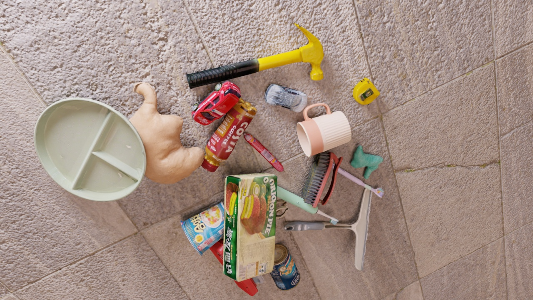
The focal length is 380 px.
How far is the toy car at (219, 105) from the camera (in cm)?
80.6
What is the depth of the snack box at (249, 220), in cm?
90.2
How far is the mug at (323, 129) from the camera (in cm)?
89.8
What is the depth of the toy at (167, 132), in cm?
80.4
